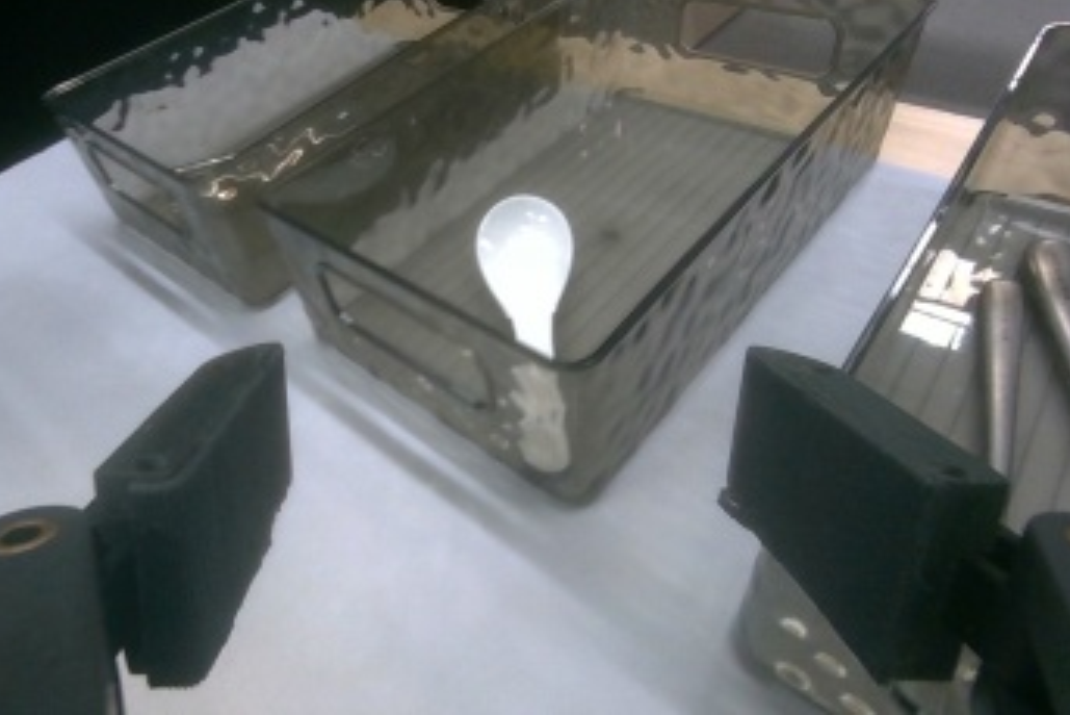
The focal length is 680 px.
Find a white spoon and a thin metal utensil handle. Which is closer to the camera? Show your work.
White spoon: at (525, 238), depth ≈ 30.1 cm
Thin metal utensil handle: at (1052, 260), depth ≈ 26.8 cm
Depths: 26.8 < 30.1
Closer: thin metal utensil handle
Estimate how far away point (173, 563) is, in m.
0.063
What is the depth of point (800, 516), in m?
0.082
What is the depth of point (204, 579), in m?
0.067
